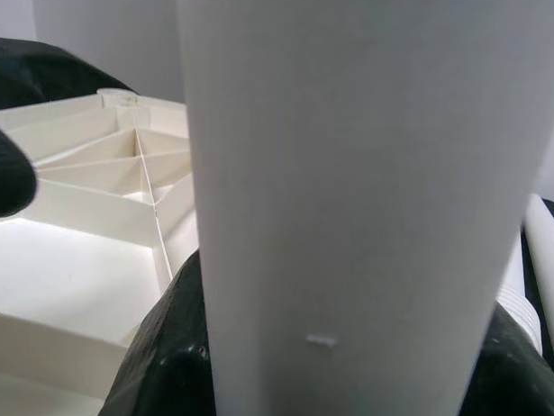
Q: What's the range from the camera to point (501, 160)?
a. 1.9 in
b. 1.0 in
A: a.
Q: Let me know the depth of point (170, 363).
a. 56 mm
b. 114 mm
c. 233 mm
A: a.
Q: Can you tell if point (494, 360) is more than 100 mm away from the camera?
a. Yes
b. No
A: b.
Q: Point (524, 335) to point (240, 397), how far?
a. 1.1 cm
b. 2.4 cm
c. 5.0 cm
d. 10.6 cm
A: c.
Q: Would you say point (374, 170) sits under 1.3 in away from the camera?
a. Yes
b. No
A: b.
